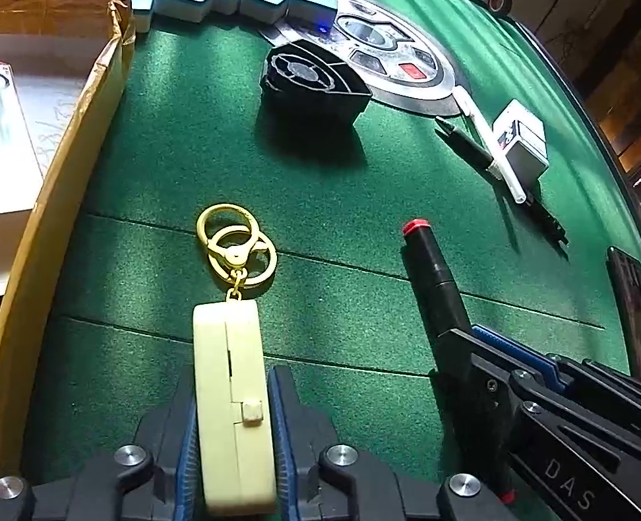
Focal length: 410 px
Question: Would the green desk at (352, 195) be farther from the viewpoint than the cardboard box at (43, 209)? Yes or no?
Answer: yes

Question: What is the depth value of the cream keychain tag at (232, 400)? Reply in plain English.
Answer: 4 inches or so.

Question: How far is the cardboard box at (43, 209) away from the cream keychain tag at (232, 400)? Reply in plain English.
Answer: My estimate is 3 inches.

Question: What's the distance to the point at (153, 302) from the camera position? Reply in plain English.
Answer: That's 6 inches.

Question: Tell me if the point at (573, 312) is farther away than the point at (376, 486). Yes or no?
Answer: yes

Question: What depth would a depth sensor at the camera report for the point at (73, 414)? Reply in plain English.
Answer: Close to 5 inches.

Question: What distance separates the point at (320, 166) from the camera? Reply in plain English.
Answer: It's 9 inches away.

